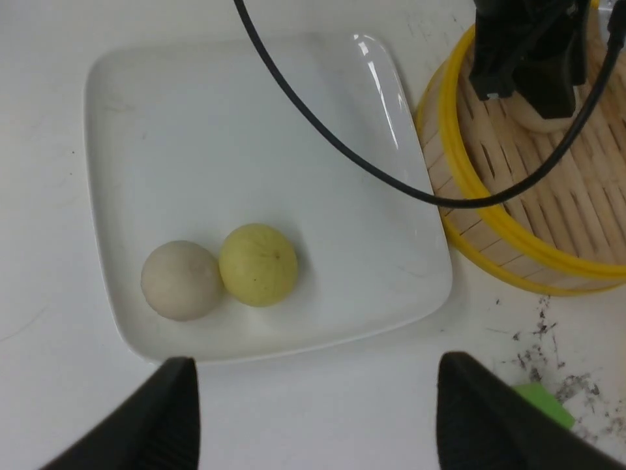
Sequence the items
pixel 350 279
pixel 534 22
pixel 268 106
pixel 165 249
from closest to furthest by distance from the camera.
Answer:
1. pixel 534 22
2. pixel 165 249
3. pixel 350 279
4. pixel 268 106

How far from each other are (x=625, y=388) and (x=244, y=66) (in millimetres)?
374

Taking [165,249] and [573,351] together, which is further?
[573,351]

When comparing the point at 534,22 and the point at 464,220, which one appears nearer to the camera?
the point at 534,22

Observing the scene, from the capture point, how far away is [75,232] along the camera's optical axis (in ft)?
1.320

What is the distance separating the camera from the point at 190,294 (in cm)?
36.0

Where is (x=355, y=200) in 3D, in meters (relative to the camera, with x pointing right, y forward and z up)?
(0.032, 0.445, 0.026)

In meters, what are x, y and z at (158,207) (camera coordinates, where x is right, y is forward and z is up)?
(-0.109, 0.414, 0.020)

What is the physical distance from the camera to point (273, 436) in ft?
1.256

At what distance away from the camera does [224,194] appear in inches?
16.81

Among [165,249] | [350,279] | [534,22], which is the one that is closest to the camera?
[534,22]

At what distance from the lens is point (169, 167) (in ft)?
1.397

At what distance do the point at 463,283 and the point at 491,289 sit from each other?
0.070 feet

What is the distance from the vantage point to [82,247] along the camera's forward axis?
40.0 centimetres

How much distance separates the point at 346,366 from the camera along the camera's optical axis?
40.8 cm

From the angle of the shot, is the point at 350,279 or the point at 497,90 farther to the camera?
the point at 350,279

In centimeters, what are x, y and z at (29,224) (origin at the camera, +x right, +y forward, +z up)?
(-19.3, 39.8, 0.7)

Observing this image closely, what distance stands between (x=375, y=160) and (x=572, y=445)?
386mm

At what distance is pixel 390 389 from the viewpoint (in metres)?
0.408

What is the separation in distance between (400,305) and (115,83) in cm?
26.4

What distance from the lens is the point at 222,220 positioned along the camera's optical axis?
0.420 meters

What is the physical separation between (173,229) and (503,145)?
25.7cm

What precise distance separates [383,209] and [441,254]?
0.178ft
